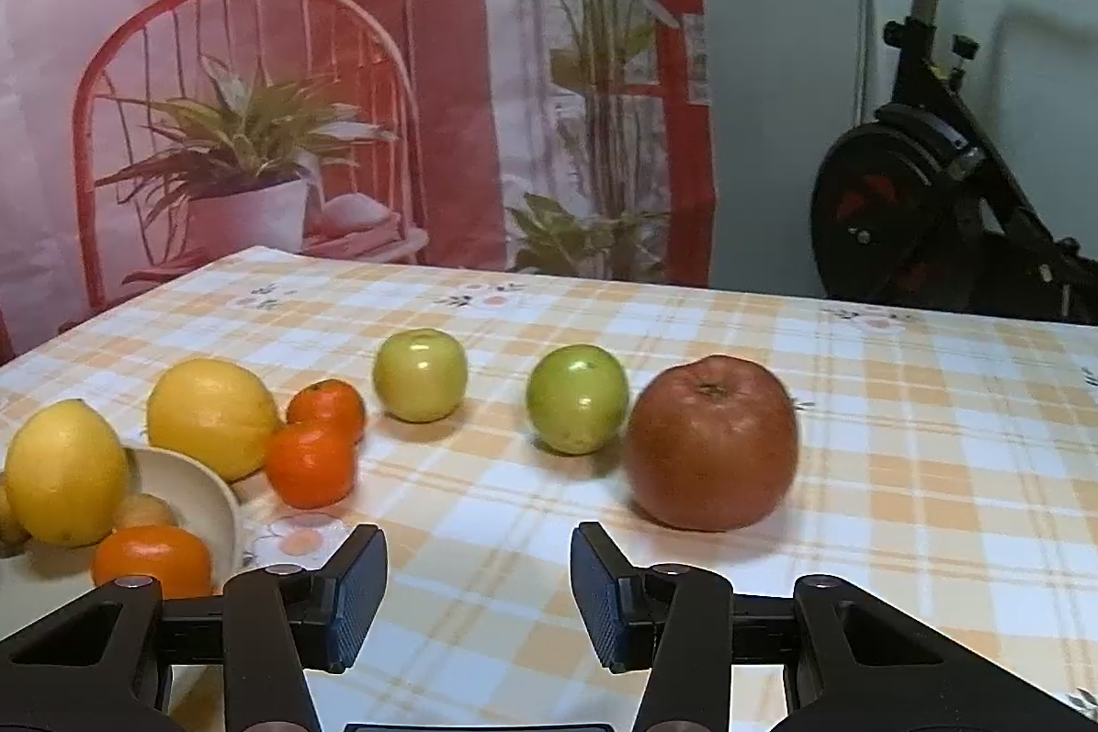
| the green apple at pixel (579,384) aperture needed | 0.043 meters. |
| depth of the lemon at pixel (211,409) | 0.280 meters. |
